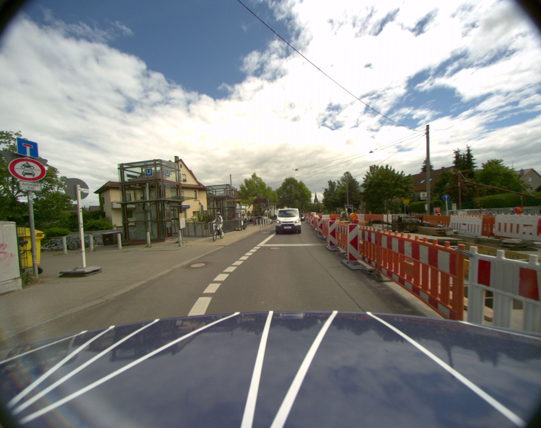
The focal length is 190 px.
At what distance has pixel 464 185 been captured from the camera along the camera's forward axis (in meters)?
22.1

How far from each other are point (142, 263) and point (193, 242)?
440cm

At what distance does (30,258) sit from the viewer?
5.54 m

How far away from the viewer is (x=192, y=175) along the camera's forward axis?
1318 inches

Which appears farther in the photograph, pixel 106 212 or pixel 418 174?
pixel 418 174

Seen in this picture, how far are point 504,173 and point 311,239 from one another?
57.3 m

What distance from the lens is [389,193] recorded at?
36.2 meters

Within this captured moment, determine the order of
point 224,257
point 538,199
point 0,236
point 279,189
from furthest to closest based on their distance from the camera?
1. point 279,189
2. point 538,199
3. point 224,257
4. point 0,236

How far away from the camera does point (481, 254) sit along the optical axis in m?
6.80

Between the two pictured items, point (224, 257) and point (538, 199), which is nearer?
point (224, 257)

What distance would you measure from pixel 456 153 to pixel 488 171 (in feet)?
78.6

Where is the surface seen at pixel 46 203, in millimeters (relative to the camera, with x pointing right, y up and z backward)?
(-16439, 930, -13867)

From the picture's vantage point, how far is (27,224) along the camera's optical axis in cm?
1359

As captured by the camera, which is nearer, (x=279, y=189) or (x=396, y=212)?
(x=396, y=212)

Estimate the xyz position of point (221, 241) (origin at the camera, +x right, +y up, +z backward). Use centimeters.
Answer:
(-299, -152, -1133)

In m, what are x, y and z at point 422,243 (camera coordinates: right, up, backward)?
(6.38, -1.17, -8.04)

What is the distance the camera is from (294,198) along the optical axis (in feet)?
154

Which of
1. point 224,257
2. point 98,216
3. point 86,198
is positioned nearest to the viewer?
point 86,198

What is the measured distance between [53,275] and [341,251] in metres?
9.75

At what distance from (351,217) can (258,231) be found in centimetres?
1519

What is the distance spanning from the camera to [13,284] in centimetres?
411

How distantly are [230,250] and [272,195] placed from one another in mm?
34646

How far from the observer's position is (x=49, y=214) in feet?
45.6
